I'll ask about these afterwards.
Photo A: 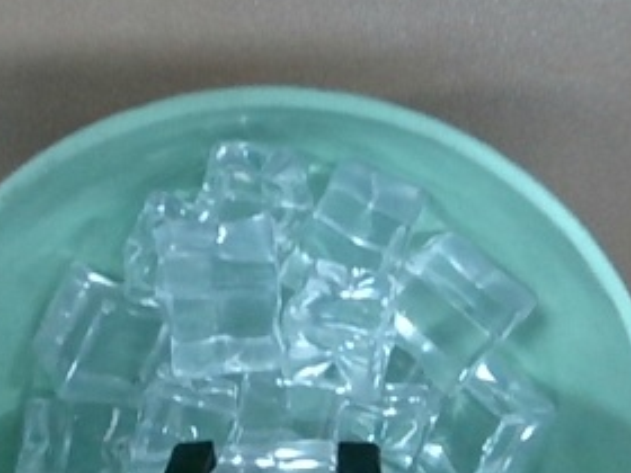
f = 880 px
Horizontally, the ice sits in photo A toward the right.
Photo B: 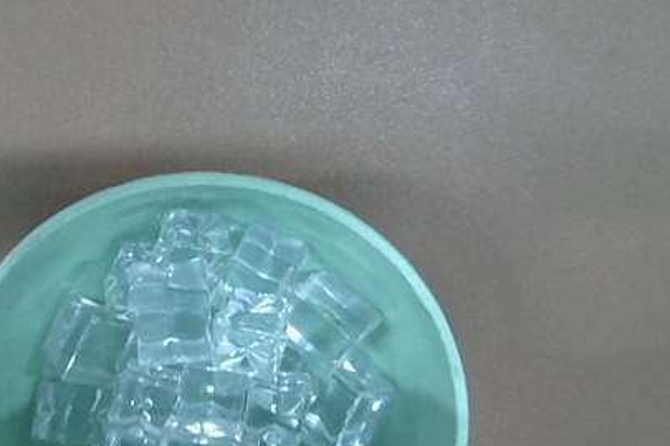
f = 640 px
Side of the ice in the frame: left.
